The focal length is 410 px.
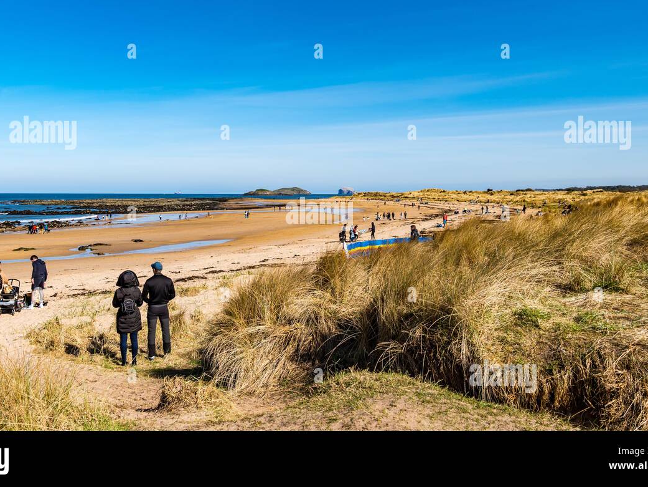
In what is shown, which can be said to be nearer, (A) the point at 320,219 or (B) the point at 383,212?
(A) the point at 320,219

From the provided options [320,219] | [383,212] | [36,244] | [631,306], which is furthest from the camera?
[383,212]

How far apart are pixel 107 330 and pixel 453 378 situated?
26.9 feet

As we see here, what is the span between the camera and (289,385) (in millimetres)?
5839

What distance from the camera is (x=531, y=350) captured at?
15.6 feet

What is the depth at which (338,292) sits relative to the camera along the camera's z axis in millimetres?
6867

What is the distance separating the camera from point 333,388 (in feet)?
16.7

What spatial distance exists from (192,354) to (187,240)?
28.4 metres

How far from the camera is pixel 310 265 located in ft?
27.0

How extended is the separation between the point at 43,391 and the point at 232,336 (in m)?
2.77

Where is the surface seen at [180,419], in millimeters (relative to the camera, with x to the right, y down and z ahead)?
(-1667, 2041, 4778)

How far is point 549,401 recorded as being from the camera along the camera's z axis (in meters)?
4.48

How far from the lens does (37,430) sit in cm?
359

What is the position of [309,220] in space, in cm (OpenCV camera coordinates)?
(-201, -308, 5536)

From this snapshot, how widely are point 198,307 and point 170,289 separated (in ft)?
10.0

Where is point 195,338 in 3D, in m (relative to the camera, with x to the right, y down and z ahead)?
(-2.83, 2.10, 9.09)

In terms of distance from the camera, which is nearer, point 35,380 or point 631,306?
point 35,380

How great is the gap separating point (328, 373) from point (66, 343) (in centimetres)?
634

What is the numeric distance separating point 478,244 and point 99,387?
7519mm

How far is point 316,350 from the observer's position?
6.28 metres

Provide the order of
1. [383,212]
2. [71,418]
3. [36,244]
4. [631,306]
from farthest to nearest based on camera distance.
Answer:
[383,212] → [36,244] → [631,306] → [71,418]

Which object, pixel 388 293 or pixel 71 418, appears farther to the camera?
pixel 388 293

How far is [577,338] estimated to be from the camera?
471cm
